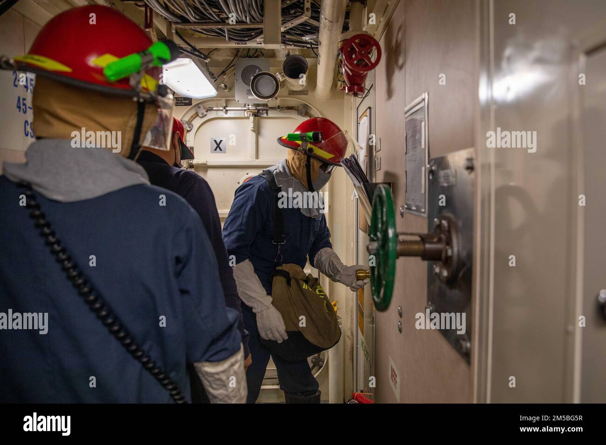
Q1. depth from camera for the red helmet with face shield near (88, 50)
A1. 28.5 inches

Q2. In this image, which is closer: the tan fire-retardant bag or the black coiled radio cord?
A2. the black coiled radio cord

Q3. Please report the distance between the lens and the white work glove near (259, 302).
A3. 58.5 inches

